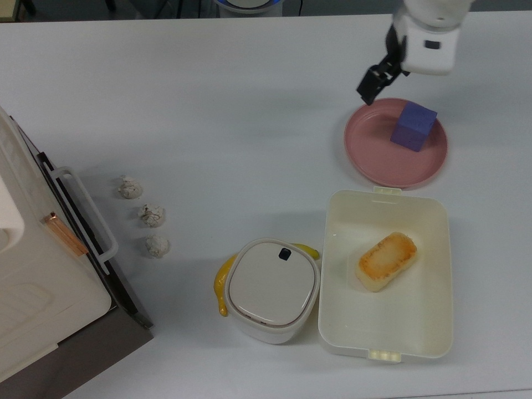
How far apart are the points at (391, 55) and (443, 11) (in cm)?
12.5
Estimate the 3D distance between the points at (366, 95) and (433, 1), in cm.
19.6
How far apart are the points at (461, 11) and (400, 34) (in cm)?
8.1
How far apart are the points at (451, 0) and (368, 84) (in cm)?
19.3
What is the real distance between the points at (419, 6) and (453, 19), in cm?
4.6
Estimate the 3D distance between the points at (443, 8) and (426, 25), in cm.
3.3
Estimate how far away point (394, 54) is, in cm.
71.4
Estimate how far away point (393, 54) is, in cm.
71.5
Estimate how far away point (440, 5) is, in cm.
59.5
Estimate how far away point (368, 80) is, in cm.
75.0
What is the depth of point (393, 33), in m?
0.697
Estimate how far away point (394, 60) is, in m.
0.724
